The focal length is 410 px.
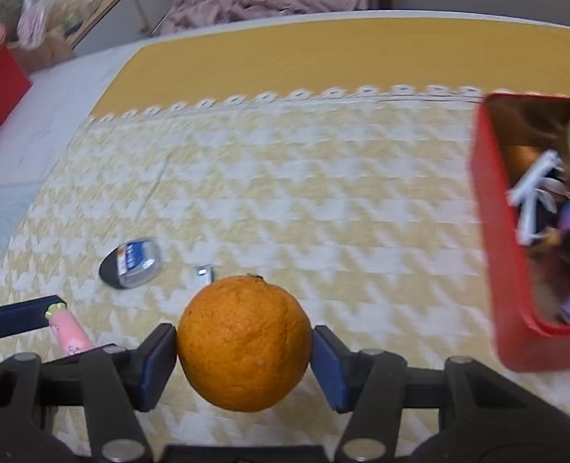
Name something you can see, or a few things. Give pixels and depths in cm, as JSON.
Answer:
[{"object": "red tin", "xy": [487, 215], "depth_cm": 25.3}]

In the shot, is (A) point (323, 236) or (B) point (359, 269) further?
(A) point (323, 236)

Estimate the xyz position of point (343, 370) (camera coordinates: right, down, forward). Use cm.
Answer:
(1.6, 3.6, 10.1)

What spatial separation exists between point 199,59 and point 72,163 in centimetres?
21.2

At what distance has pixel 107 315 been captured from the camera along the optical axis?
0.295m

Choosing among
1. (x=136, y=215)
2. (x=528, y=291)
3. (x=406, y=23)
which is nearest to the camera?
(x=528, y=291)

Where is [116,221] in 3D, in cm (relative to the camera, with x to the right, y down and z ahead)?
(-15.5, -0.9, 35.3)

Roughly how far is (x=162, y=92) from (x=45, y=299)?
1.101 ft

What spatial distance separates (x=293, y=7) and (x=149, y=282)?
2.746ft

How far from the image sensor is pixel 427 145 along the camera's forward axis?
0.329m

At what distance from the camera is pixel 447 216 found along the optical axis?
0.285m

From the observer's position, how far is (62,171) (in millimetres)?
424

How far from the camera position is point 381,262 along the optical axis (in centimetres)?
27.5

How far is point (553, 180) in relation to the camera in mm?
252

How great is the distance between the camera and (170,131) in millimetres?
413

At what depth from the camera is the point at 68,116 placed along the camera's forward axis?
0.507m

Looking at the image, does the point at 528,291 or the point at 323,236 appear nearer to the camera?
the point at 528,291

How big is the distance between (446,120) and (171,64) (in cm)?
36.5
